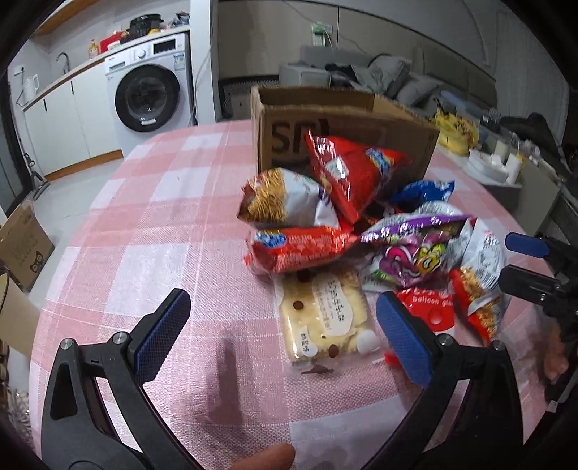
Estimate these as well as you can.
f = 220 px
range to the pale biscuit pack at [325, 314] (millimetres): 167
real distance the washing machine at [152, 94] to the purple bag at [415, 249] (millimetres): 2066
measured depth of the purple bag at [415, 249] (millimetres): 173
